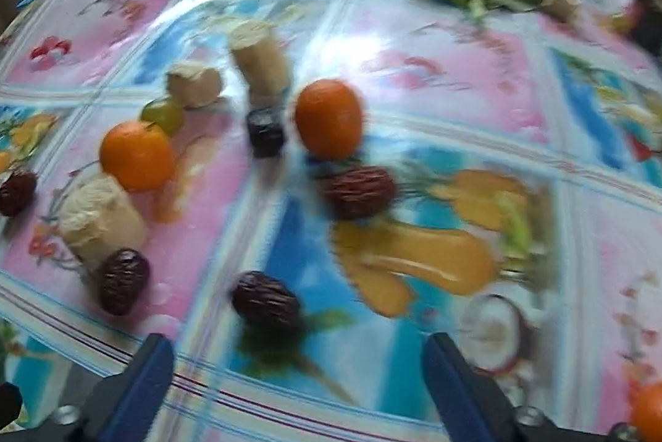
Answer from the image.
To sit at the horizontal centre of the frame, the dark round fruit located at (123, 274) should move right.
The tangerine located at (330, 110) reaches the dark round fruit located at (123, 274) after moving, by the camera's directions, 8.1 cm left, 6.7 cm down and 1.2 cm back.
